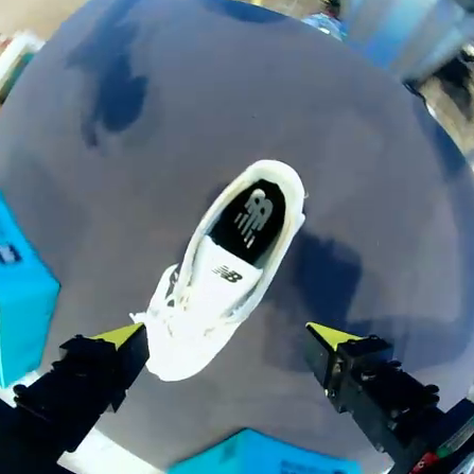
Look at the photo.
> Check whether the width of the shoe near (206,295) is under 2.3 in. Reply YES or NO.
NO
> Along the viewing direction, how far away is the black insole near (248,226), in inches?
about 9.2 in
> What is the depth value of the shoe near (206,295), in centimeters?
about 18.7 cm
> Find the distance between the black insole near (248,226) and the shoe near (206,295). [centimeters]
about 8.7 cm
